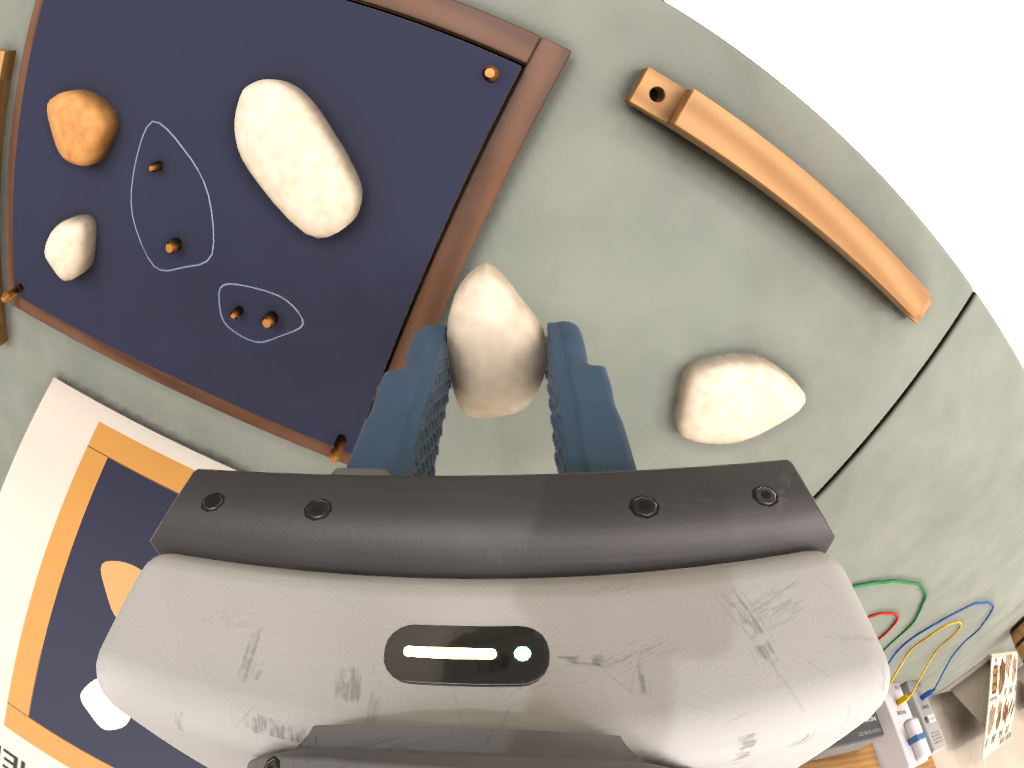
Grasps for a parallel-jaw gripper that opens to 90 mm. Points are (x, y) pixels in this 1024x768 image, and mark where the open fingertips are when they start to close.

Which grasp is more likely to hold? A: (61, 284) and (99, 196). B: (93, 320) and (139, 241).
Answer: A

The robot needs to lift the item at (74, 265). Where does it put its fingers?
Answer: [[56, 210], [102, 275]]

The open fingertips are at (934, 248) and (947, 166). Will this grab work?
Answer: No

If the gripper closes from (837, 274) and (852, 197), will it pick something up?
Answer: Yes

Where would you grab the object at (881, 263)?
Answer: [[783, 233], [823, 168]]

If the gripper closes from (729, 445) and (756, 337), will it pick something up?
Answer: Yes

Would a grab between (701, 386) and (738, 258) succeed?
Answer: No

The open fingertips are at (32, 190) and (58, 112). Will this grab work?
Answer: No

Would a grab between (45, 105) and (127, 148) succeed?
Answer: Yes

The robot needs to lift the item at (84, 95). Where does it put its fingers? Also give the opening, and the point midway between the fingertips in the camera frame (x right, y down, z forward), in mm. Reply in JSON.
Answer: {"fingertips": [[65, 164], [104, 75]], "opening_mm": 57, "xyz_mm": [-221, -135, 158]}

